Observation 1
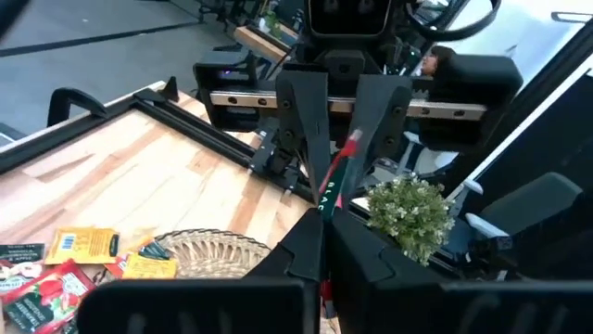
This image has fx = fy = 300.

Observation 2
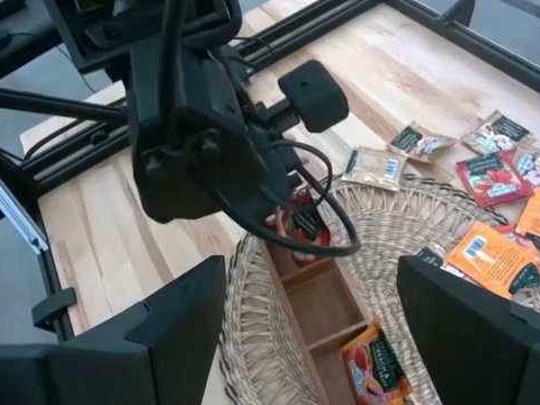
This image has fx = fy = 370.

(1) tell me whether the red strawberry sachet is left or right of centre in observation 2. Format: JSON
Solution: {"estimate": "right"}
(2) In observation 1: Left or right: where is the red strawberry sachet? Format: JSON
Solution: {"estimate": "left"}
